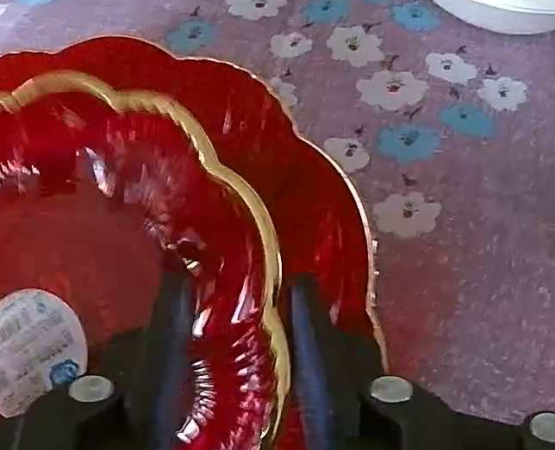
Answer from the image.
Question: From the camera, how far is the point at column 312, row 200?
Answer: 13.1 centimetres

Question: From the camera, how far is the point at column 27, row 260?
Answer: 17.6 centimetres

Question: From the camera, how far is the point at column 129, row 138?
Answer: 16.1 centimetres

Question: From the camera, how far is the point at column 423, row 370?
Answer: 14.6 centimetres

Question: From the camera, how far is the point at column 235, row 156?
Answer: 14.4 centimetres

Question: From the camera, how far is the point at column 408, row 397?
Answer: 8.1 centimetres

